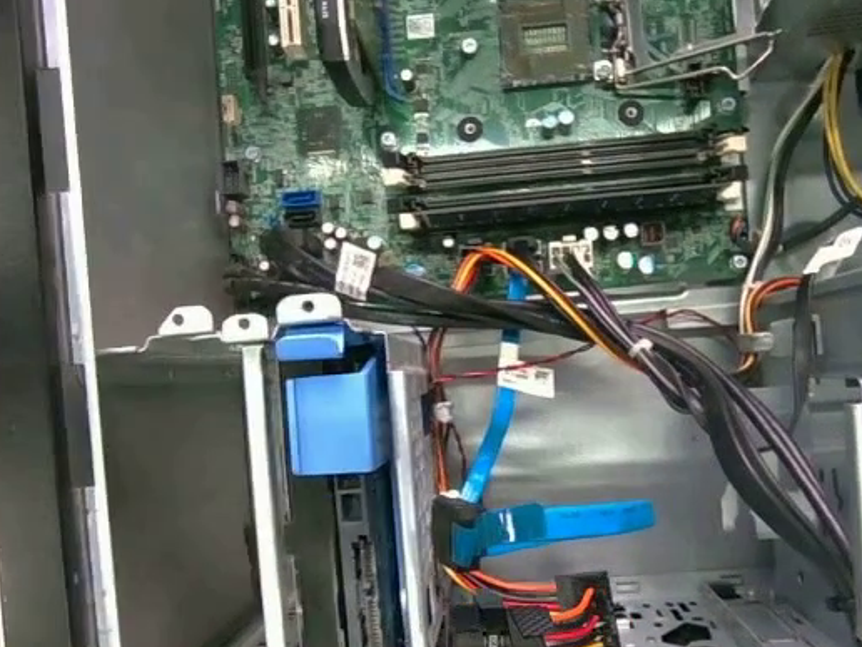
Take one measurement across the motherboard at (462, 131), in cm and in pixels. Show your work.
Actual size: about 24.2 cm
Endpoints: (223, 131), (742, 131)
Apparent size = 742 - 223 = 519 px
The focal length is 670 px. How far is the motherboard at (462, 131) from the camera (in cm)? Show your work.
Distance = focal length * actual size / apparent size = 670 * 24.2 / 519 = 31.2 cm
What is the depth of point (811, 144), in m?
0.303
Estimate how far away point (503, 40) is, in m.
0.308
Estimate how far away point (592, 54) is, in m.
0.306
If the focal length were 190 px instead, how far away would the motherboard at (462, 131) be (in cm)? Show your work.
Distance = focal length * actual size / apparent size = 190 * 24.2 / 519 = 8.9 cm
